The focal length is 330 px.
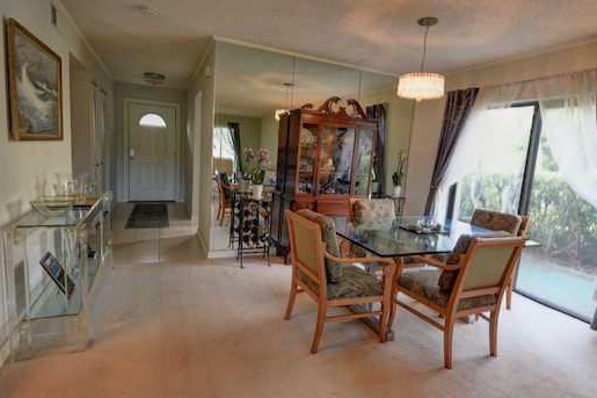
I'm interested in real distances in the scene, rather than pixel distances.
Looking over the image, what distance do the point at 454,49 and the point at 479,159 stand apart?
1.29 metres

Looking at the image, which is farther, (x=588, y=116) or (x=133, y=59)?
(x=133, y=59)

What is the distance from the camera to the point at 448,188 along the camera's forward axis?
14.1 feet

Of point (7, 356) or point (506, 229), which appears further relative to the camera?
point (506, 229)

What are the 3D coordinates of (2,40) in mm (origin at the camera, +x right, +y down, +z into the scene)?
(-1704, -916, 1929)

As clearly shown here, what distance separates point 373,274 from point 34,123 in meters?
2.77

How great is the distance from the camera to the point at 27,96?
2237 millimetres

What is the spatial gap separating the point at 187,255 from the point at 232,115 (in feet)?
5.70

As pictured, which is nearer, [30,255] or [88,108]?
[30,255]

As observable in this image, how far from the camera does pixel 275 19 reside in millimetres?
2924

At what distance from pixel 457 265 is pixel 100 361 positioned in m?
2.23

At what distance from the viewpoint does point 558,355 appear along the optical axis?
7.80 ft

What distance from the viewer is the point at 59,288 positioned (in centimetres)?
229

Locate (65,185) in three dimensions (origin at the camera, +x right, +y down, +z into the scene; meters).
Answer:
(-1.85, -0.11, 2.65)

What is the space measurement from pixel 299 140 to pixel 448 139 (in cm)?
186

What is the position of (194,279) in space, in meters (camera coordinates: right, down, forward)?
(-1.03, 0.79, 3.30)

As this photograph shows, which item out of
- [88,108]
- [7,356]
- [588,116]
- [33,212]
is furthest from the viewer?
[88,108]

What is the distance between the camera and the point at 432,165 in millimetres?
4430

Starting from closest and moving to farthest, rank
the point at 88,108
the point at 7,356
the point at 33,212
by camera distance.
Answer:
the point at 7,356 < the point at 33,212 < the point at 88,108

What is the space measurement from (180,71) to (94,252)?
130 inches

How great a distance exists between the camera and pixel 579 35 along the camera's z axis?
110 inches

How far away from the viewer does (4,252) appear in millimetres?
1944

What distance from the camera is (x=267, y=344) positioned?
2.28 m
